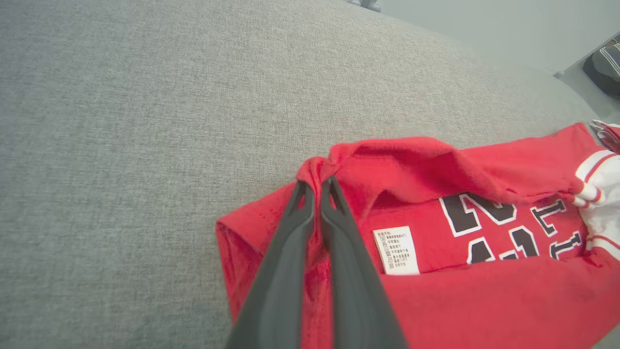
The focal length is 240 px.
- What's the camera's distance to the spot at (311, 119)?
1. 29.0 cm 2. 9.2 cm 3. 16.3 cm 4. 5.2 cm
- 3
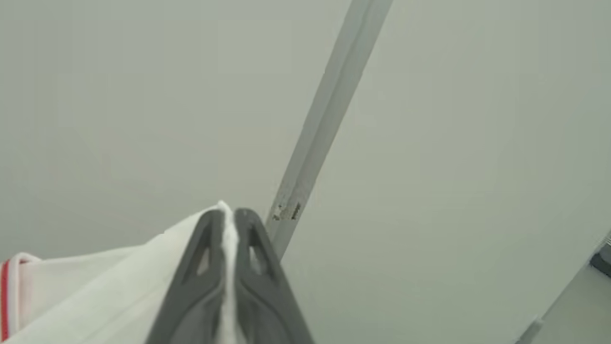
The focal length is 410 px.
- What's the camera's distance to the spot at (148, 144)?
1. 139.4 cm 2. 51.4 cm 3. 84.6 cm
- 2
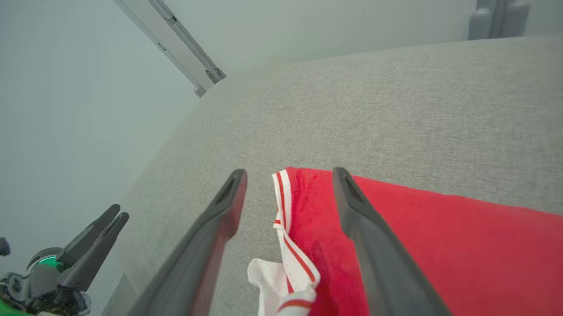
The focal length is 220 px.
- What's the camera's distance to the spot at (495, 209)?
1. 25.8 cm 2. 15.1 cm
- 2
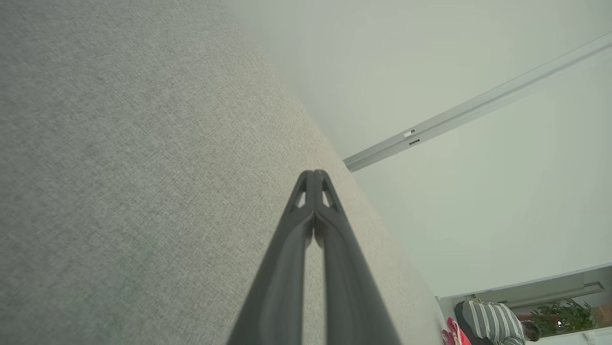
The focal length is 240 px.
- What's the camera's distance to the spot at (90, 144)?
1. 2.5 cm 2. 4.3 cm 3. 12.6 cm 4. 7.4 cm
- 3
